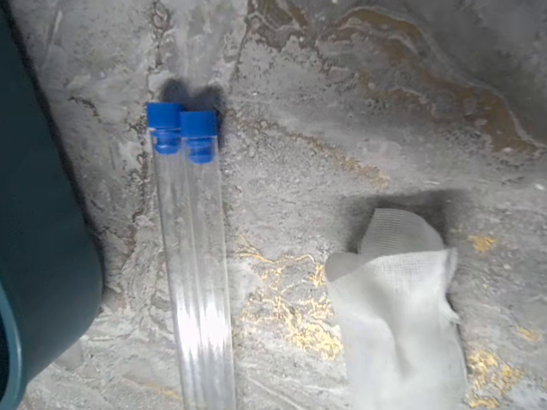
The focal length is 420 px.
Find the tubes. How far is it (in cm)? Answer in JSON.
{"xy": [197, 276], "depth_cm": 20.3}
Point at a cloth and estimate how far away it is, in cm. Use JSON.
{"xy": [400, 334], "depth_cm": 15.8}
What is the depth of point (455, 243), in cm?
17.0
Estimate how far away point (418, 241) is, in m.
0.15
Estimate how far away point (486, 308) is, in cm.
17.2
